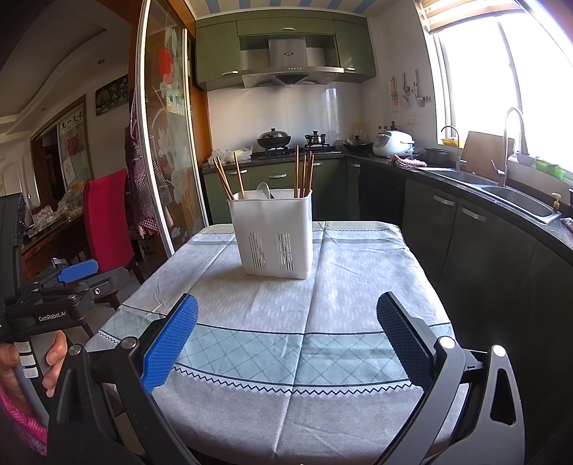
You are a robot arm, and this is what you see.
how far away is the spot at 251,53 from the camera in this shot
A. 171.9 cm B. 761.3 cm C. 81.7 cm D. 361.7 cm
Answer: A
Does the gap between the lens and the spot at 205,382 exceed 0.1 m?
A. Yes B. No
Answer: A
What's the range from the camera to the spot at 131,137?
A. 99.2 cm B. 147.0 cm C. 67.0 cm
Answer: A
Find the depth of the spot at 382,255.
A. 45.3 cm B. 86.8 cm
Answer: A
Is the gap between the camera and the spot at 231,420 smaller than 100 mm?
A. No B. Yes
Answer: A
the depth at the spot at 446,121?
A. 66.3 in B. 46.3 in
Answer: B
